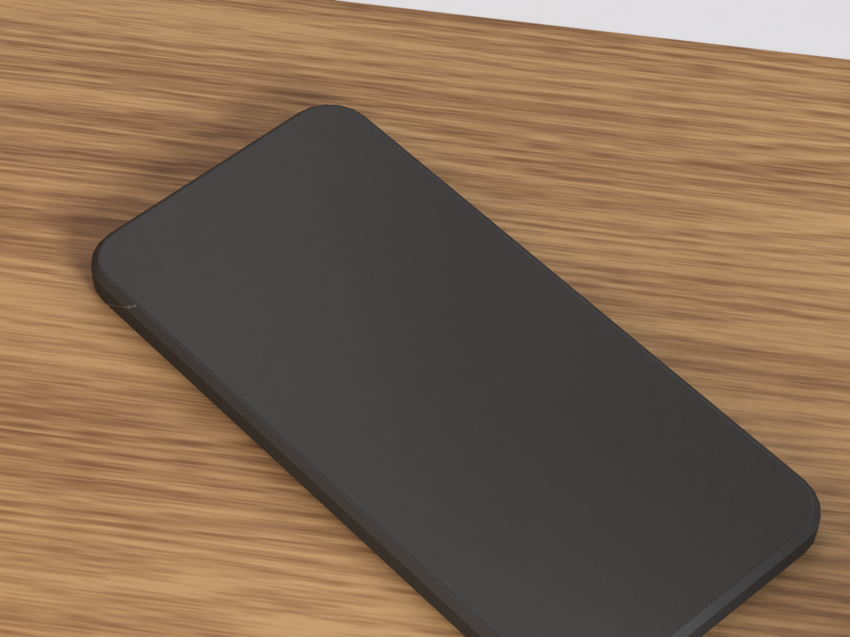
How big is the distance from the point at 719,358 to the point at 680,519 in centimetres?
5.1

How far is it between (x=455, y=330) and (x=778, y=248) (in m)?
0.080

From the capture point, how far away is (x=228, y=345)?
0.618 metres

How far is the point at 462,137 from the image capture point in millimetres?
668

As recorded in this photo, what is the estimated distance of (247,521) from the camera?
1.966ft

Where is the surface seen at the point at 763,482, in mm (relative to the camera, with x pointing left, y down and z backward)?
(-70, 34, -598)

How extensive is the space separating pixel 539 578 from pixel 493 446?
34 mm

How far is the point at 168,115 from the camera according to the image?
2.200 feet

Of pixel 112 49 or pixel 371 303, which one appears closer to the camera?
pixel 371 303

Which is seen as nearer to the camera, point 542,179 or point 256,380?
point 256,380

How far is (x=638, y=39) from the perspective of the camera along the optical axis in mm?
689

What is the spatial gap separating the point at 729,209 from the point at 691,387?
0.058 m

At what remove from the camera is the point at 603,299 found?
63.9 cm

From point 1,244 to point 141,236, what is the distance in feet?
0.108

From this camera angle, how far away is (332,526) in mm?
599

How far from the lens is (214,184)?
646 mm

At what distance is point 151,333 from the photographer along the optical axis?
62.2 cm

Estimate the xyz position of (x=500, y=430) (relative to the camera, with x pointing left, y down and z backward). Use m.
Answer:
(-0.016, 0.023, -0.605)

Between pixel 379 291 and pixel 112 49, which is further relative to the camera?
pixel 112 49

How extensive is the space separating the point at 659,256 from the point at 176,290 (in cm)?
10.8

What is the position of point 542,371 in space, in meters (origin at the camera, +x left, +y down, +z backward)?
(-0.025, 0.011, -0.615)
